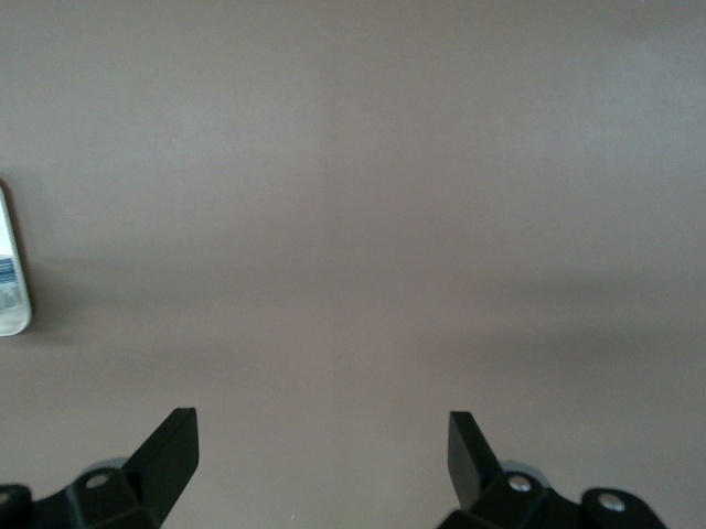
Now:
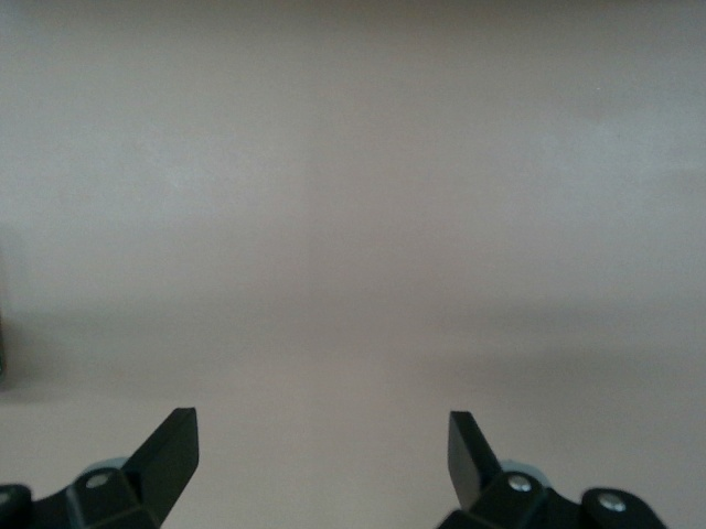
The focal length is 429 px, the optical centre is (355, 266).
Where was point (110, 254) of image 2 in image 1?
[127, 196]
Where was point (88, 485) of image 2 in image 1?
on the gripper
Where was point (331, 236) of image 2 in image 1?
[348, 173]
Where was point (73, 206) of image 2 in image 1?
[88, 148]
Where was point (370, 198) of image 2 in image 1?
[388, 132]
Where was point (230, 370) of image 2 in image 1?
[249, 312]
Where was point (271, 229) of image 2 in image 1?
[287, 167]
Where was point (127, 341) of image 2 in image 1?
[148, 283]
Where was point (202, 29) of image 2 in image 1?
out of view
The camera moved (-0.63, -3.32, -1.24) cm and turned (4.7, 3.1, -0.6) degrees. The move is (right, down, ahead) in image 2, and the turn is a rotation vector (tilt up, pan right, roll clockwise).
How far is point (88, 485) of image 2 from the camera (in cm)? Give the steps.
Same point in image 1: it moves with the camera, so can't triangulate
Depth by eye ≈ 10.3 cm
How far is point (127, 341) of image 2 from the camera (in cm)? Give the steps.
Same point in image 1: (148, 283)
Lens distortion: small
Corrected for the turn = (148, 283) rotated by (-4.7, -3.1, 0.6) degrees = (117, 317)
Parallax in y = 317 - 341 = -24 px
Pixels from centre = 317 - 266 = 51 px
Depth = (focal length * move down - pixels from centre * move ahead) / parallax = (429 * (-3.32) - 51 * (-1.24)) / (-24) = (-1424.28 - (-63.24)) / (-24) = -1361.04 / (-24) = 56.7 cm
